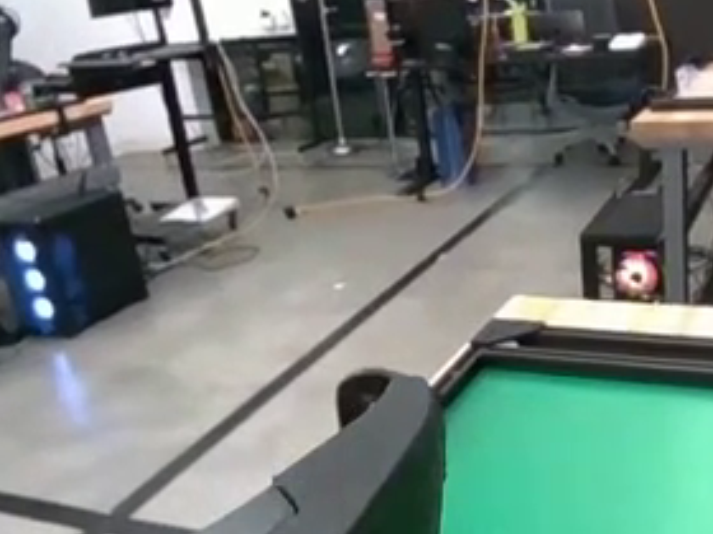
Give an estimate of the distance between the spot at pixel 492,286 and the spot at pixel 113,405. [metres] Roughly 1.50m
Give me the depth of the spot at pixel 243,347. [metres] Roughly 3.30m
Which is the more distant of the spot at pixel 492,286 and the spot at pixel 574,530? The spot at pixel 492,286
